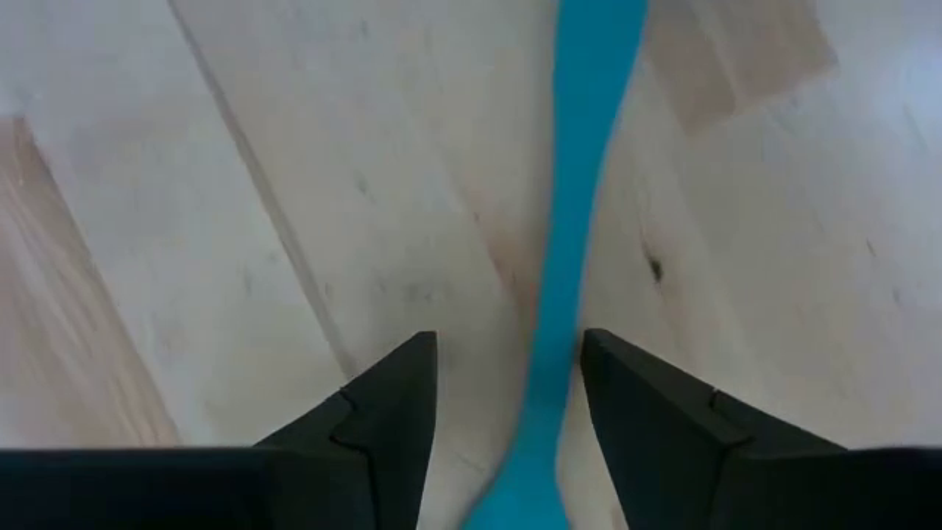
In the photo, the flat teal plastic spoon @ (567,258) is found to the right of the gripper.
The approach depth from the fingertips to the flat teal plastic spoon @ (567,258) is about 0.9 centimeters.
